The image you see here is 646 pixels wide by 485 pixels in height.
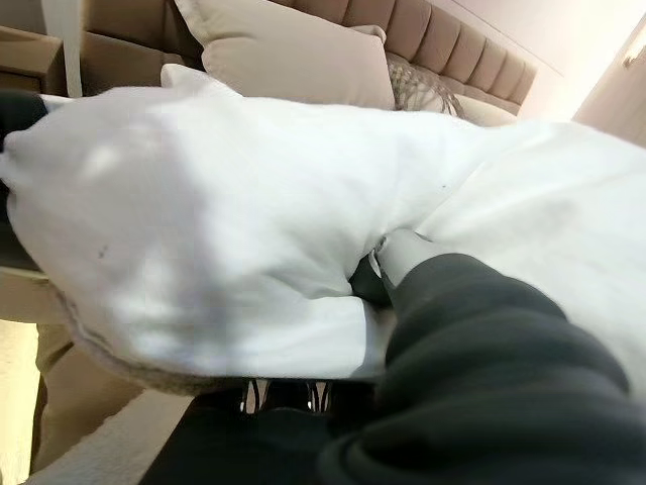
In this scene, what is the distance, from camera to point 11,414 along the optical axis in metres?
0.482
